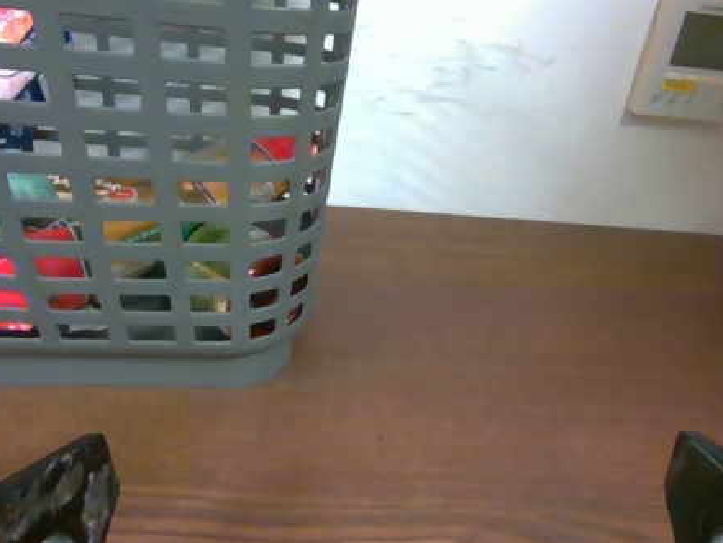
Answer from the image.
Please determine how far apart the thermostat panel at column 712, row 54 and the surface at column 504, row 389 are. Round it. Approximately 45 cm
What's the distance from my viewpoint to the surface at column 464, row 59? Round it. Approximately 54 cm
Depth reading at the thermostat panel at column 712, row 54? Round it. Approximately 54 cm
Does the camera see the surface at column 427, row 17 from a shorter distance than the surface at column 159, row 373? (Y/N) N
